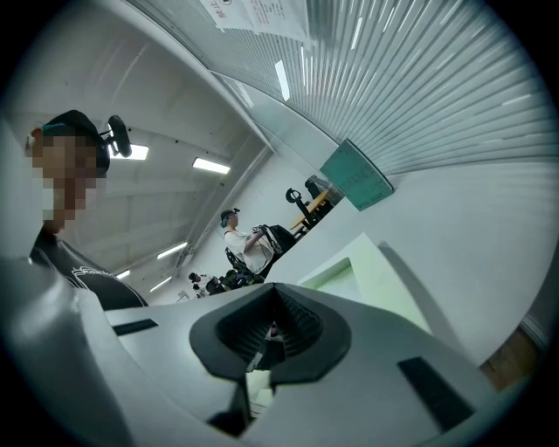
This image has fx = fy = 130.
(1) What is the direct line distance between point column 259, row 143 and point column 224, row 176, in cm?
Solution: 162.6 centimetres.
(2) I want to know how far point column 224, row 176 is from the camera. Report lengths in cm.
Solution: 419.9 centimetres.
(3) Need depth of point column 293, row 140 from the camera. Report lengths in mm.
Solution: 1425 millimetres.
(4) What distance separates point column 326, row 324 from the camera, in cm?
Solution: 5.2 centimetres.
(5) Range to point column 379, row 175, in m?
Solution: 0.370 metres.
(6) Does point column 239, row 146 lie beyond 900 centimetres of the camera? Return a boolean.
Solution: False
